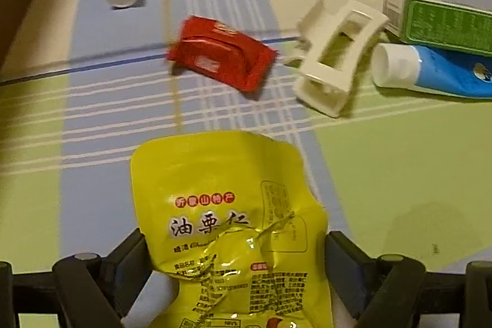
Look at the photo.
If the red packet at <222, 53> is tapped gently on its left side as the camera sees it, so it shifts a bit, are the blue tube and the red packet at <222, 53> further apart or closer together afterwards? closer together
Which direction, left or right, in the image should the blue tube be carried to place it onto the red packet at <222, 53>? left
If the camera were focused on the yellow snack pouch, would switching to the blue tube mean focusing farther away? yes
